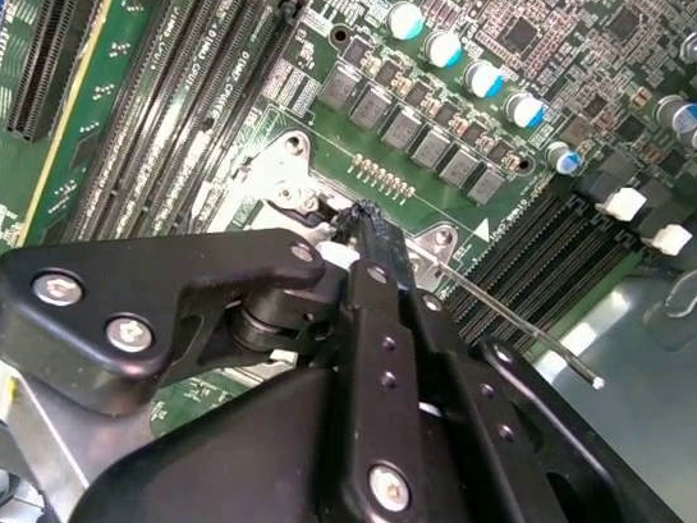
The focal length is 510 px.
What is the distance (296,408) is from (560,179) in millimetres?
117

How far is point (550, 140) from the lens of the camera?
0.501ft

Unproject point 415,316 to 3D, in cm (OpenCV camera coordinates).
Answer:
(1.6, 1.3, 12.1)

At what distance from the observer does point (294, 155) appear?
153mm

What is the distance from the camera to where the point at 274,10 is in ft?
0.41

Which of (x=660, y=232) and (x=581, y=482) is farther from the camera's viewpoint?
(x=660, y=232)

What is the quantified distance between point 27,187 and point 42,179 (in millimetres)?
45

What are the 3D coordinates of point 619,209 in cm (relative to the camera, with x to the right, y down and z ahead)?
(7.6, -1.5, 14.4)

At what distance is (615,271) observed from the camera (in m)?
0.17

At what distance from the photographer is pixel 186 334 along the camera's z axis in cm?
9.8

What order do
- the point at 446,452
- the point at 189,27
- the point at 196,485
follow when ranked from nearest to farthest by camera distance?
the point at 196,485
the point at 446,452
the point at 189,27

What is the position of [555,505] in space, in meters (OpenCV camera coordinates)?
(0.031, 0.037, 0.075)

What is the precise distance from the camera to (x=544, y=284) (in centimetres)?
17.5

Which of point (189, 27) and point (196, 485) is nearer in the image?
point (196, 485)

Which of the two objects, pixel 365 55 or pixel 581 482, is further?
pixel 365 55

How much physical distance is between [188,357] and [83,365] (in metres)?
0.04

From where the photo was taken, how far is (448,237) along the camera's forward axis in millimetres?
168

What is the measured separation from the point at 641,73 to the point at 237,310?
128mm

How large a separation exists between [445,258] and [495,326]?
0.04 metres

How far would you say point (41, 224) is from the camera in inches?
5.30

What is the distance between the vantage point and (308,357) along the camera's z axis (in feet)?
0.39

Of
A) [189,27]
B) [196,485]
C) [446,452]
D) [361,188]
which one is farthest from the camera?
[361,188]
